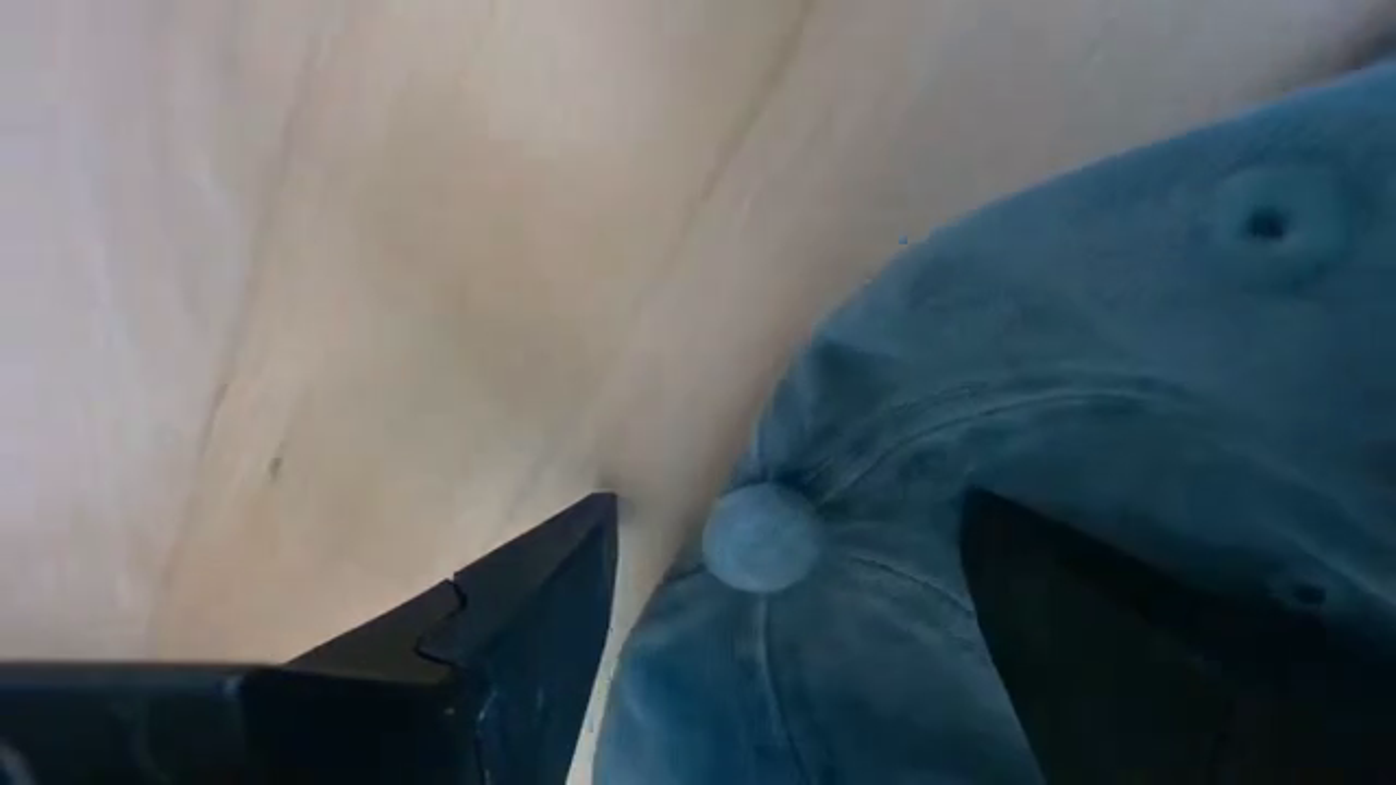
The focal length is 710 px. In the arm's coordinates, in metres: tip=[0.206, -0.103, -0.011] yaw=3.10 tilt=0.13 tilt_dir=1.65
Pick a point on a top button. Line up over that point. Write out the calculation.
Top button: pixel (762, 537)
Going straight down, the gripper lands at: (769, 521)
Gap right in the image ≈ -0.002 m
Gap up in the image ≈ 0.010 m, ignoring height (the point only appears below the landing spot because of the viewpoint)
Image right, in the arm's axes = (cos(yaw), sin(yaw)) = (cos(3.10), sin(3.10)) = (-0.999, 0.042)
Image up, in the arm's axes = (-sin(yaw), cos(yaw)) = (-0.042, -0.999)
Move = gap right × image right + gap up × image up = -0.002 × (-0.999, 0.042) + 0.010 × (-0.042, -0.999) = (0.002, -0.010) m
Target = tip + move = (0.206, -0.103) + (0.002, -0.010) = (0.208, -0.113) m
Length of the move = √(0.002² + (-0.010)²) = 0.010 m
Lined up already (within 0.02 m)? 0.010 < 0.02, so yes
